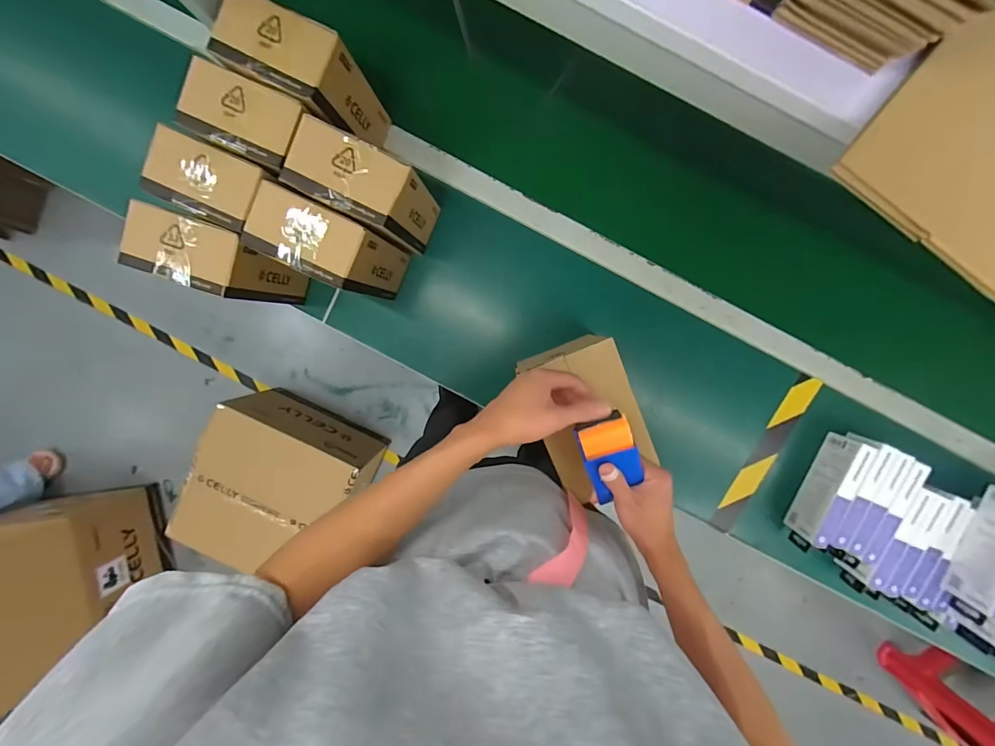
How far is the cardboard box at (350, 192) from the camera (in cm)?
59.1
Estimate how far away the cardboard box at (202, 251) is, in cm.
60.3
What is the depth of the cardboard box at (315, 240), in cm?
59.2
